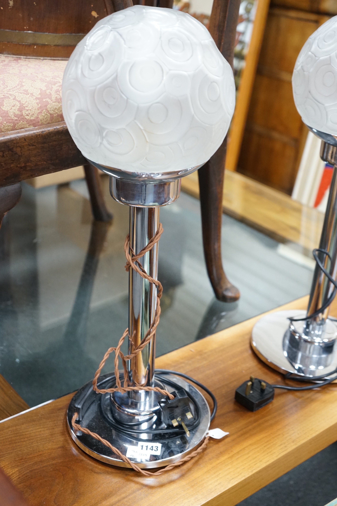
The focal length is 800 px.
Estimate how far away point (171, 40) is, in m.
0.788
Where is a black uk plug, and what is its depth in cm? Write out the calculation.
Pixel: (254, 393)
Edge pixels: (235, 397), (274, 390)
Apparent size = √((274 - 235)² + (397 - 390)²) = 40 px
True size ≈ 5.4 cm
Distance from the camera = focal length × true size / apparent size = 800 × 5.4 / 40 = 108.0 cm
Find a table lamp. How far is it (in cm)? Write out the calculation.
Pixel: (143, 154)
Edge pixels: (140, 466), (150, 9)
Apparent size = √((150 - 140)² + (466 - 9)²) = 457 px
True size ≈ 47.0 cm
Distance from the camera = focal length × true size / apparent size = 800 × 47.0 / 457 = 82.3 cm
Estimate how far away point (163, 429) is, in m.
0.991
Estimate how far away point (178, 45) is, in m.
0.789
